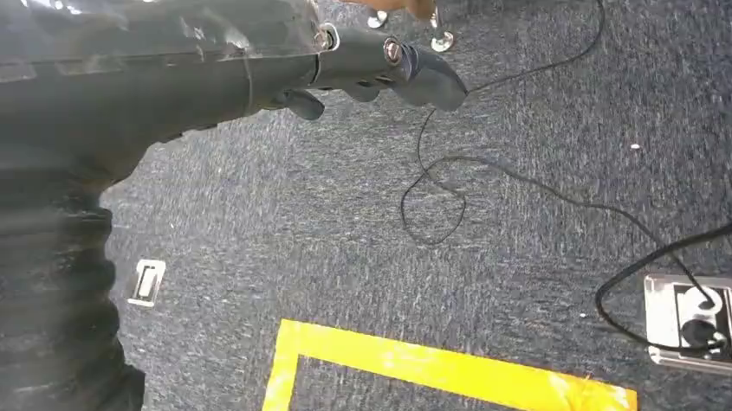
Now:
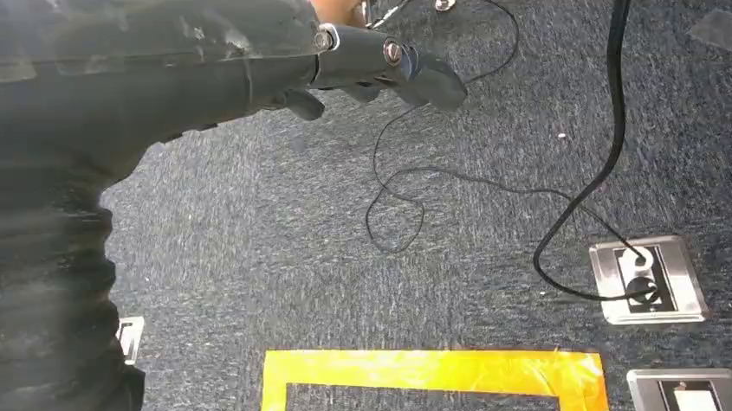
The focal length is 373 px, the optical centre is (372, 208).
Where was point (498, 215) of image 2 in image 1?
[546, 223]
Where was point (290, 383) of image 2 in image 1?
[302, 355]
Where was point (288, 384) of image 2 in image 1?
[300, 356]
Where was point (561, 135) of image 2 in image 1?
[635, 146]
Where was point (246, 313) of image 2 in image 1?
[266, 278]
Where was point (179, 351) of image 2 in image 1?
[197, 303]
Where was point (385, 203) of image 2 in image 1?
[424, 190]
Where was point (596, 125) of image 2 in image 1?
[679, 140]
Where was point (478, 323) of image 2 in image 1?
[506, 333]
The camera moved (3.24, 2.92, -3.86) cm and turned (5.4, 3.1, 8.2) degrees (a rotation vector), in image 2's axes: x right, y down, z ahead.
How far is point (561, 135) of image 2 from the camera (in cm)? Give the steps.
Match in image 1: (635, 146)
Lens distortion: small
Corrected for the turn = (635, 146) rotated by (-5.4, -3.1, -8.2) degrees = (594, 150)
Parallax in x = 594 - 561 = 33 px
Pixels from centre = 594 - 372 = 222 px
Depth = (focal length * move right - pixels from centre * move ahead) / parallax = (373 * 3.24 - 222 * (-3.86)) / 33 = (1208.52 - (-856.92)) / 33 = 2065.44 / 33 = 62.6 cm
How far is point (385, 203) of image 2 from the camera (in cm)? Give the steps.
Match in image 1: (424, 190)
Lens distortion: small
Corrected for the turn = (424, 190) rotated by (-5.4, -3.1, -8.2) degrees = (403, 219)
Parallax in x = 403 - 385 = 18 px
Pixels from centre = 403 - 372 = 31 px
Depth = (focal length * move right - pixels from centre * move ahead) / parallax = (373 * 3.24 - 31 * (-3.86)) / 18 = (1208.52 - (-119.66)) / 18 = 1328.18 / 18 = 73.8 cm
